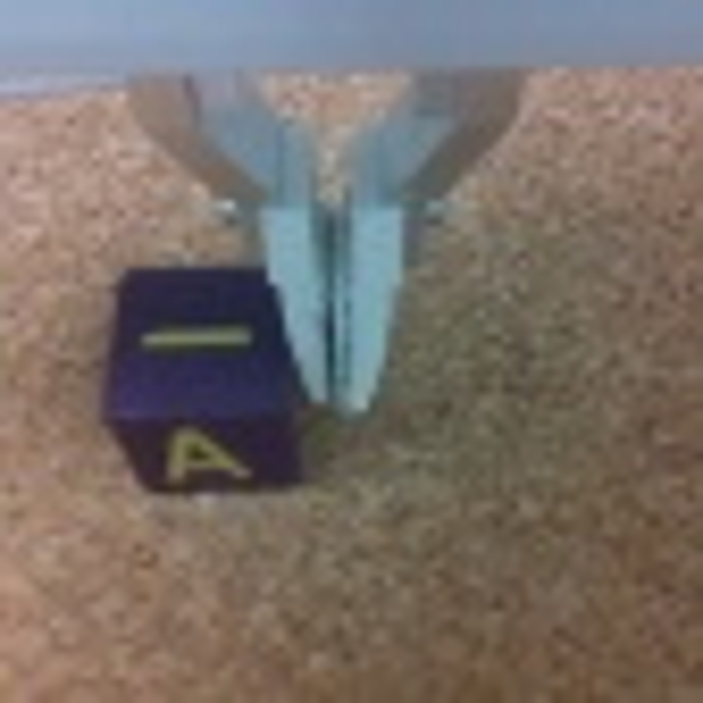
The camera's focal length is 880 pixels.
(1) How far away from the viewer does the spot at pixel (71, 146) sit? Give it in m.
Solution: 0.242
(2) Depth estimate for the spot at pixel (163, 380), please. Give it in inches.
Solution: 6.4
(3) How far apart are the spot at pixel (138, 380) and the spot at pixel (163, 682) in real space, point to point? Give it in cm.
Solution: 5.8
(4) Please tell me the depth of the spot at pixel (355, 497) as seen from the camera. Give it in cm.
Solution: 18.7
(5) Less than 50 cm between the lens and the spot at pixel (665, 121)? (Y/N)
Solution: Y.
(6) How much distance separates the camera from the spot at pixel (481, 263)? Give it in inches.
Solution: 8.7
